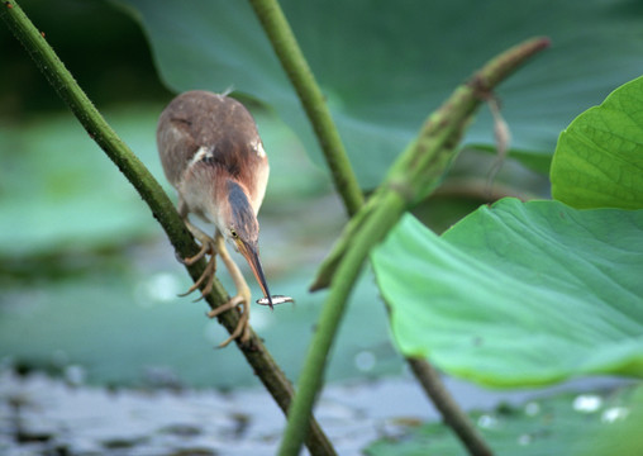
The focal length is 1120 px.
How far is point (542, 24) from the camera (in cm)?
100.1
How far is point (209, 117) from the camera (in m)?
0.784
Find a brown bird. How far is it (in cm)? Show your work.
Pixel: (218, 185)
Opposite edges: (198, 91), (246, 340)
Apparent size = √((246 - 198)² + (340 - 91)²) = 254 px
True size ≈ 17.5 cm
Distance from the camera = focal length × true size / apparent size = 1120 × 17.5 / 254 = 77.2 cm
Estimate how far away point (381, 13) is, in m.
1.027
